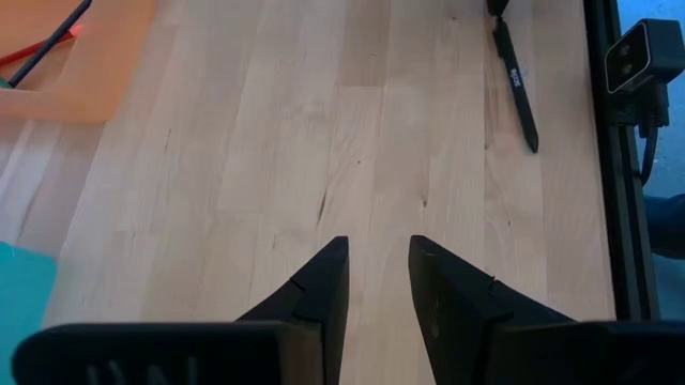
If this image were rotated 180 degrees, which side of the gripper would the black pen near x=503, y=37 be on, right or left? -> left
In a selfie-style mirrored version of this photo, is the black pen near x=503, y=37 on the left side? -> yes
